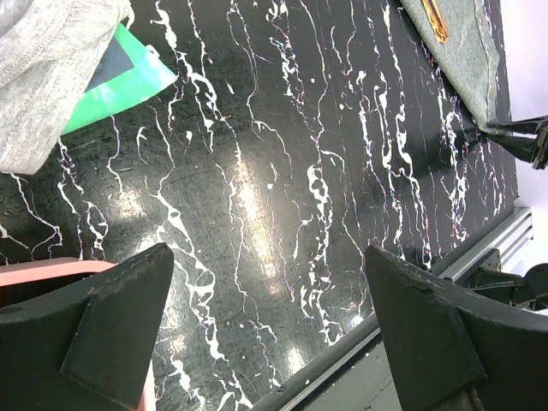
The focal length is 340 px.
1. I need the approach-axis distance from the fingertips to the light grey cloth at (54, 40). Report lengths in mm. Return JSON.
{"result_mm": 94}
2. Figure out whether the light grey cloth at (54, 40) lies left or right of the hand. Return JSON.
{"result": "left"}
